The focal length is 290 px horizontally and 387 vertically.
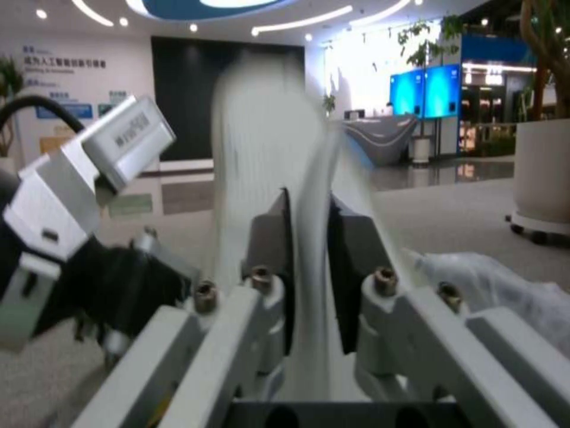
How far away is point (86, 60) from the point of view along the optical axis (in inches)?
216.87

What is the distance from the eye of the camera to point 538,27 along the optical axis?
1393mm

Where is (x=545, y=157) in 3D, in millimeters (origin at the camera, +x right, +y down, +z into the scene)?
(1295, -209, 1407)

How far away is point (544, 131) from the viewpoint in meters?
1.388

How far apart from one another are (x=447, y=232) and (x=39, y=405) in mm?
1889

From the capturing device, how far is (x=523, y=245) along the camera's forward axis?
4.772 feet

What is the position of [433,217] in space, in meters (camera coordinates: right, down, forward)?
(1.067, 0.022, 2.047)

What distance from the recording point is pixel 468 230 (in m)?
1.737

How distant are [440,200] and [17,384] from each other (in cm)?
296.3

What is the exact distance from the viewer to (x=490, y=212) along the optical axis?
2.108 meters

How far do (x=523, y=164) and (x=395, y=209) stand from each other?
95.2cm

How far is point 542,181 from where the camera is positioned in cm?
142.8

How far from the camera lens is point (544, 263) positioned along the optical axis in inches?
48.96

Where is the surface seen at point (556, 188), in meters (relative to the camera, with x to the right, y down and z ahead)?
(1.329, -0.095, 1.388)

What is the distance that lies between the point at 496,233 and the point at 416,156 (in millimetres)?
4630

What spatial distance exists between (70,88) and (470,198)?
22.204 ft

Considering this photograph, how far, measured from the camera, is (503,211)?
2123mm
